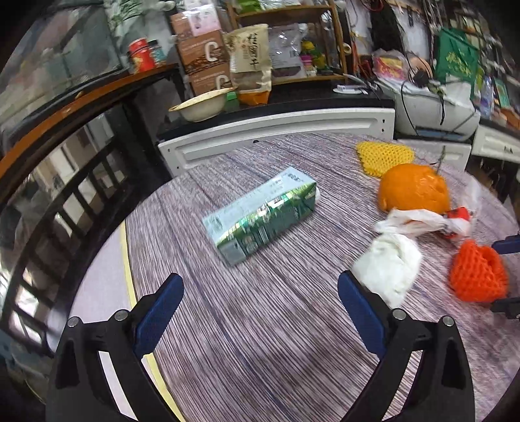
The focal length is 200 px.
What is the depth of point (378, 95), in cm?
45.5
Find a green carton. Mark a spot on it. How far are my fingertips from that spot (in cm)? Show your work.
Where the fingertips would meet: at (260, 269), depth ≈ 13.1 cm
Green carton: at (265, 215), depth ≈ 19.2 cm
Ahead = object depth − fingertip depth = 19.2 − 13.1 = 6.1 cm
Right of the fingertips ≈ 0.5 cm
Down from the fingertips ≈ -3.7 cm
Distance = √(ahead² + right² + down²) = √(6.1² + 0.5² + (-3.7)²) = 7.2 cm
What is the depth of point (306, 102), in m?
0.489
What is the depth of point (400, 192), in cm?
17.4
